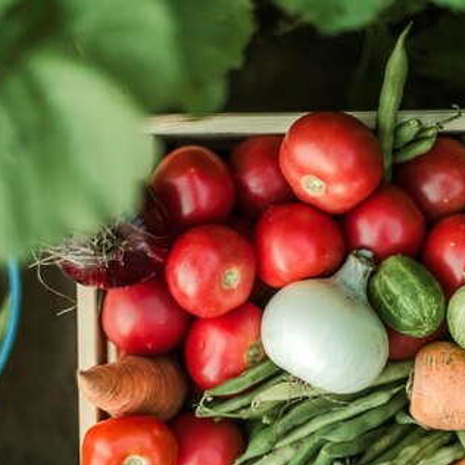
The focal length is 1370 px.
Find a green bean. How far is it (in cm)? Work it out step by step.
Pixel: (392, 102)
Opposite edges: (386, 180), (409, 24)
Apparent span = sqrt((409 - 386)^2 + (180 - 24)^2) = 158 px
True span ≈ 11.0 cm
Depth = focal length * true span / apparent span = 1370 * 11.0 / 158 = 95.4 cm
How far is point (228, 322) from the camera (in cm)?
98.7
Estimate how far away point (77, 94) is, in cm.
57.3
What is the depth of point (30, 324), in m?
1.143
